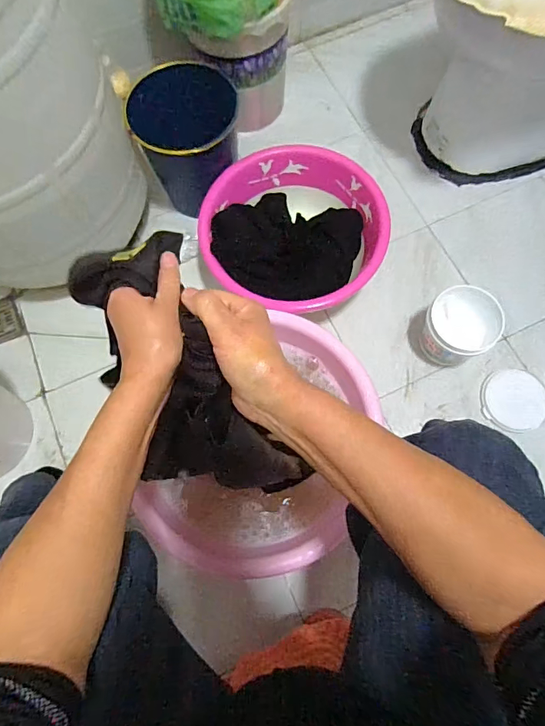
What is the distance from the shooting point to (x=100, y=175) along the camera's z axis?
724 mm

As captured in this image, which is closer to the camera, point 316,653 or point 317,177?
point 316,653

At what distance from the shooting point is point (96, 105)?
2.190 feet

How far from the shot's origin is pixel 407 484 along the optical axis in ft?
0.965

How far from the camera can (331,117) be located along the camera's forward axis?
1064 millimetres

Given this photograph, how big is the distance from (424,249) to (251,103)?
0.508m

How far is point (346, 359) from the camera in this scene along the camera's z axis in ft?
2.422

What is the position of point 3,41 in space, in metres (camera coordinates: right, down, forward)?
(-0.306, -0.367, 0.490)

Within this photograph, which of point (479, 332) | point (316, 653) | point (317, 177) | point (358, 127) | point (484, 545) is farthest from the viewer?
point (358, 127)

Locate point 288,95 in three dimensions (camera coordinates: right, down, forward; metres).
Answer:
(0.040, -0.674, 1.085)

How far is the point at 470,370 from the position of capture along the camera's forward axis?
0.855 m

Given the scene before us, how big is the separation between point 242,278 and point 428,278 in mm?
399

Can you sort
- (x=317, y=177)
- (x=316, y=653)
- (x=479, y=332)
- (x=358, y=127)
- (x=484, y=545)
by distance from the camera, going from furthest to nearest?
(x=358, y=127), (x=317, y=177), (x=479, y=332), (x=316, y=653), (x=484, y=545)

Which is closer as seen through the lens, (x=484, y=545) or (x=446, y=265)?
(x=484, y=545)

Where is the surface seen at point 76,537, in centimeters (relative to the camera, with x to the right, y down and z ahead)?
(-14.0, 12.5, 30.8)

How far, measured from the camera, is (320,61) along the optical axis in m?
1.102

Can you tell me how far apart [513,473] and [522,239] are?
2.557 feet

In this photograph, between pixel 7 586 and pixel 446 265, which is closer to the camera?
pixel 7 586

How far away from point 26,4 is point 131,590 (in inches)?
26.29

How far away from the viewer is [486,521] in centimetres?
28.7

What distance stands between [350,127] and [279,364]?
0.953 metres

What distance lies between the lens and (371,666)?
39.4 cm

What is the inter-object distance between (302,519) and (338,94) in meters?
1.005
